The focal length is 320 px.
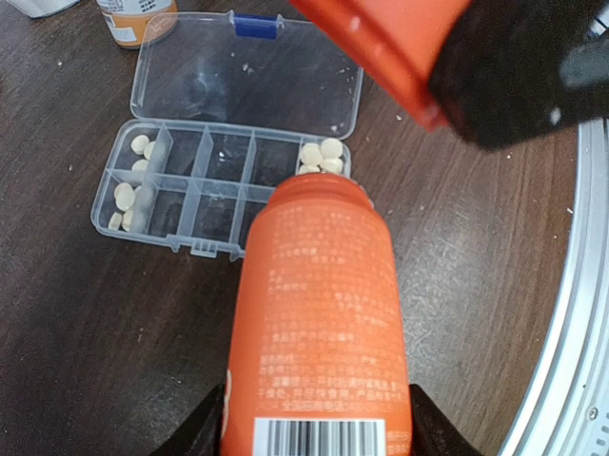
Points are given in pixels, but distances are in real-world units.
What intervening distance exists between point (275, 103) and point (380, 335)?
156mm

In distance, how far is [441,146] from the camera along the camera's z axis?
0.188m

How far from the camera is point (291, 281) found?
7.9 cm

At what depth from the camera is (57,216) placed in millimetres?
150

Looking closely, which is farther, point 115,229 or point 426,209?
point 426,209

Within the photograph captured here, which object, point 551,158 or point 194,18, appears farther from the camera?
point 551,158

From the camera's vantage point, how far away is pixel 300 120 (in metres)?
0.181

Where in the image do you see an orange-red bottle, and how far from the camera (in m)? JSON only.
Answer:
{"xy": [319, 313], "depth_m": 0.073}

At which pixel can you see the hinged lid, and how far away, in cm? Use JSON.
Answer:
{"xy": [252, 81], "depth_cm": 18.0}

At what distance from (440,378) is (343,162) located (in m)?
0.129

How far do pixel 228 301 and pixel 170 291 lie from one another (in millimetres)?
31

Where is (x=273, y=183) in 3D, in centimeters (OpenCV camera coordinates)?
(-2.1, -2.9, 16.8)

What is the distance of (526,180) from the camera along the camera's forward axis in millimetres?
191

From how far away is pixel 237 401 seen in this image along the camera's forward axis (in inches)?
2.60

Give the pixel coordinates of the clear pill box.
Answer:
(181,242)

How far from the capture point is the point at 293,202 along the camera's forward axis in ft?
0.317

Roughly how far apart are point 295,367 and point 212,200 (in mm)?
118

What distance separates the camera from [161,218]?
0.516ft

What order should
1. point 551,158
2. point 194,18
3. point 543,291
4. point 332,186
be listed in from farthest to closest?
1. point 551,158
2. point 543,291
3. point 194,18
4. point 332,186

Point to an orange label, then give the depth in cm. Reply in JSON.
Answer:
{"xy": [135, 19], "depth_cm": 15.7}

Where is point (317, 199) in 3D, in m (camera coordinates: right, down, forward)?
(0.001, -0.011, 0.096)
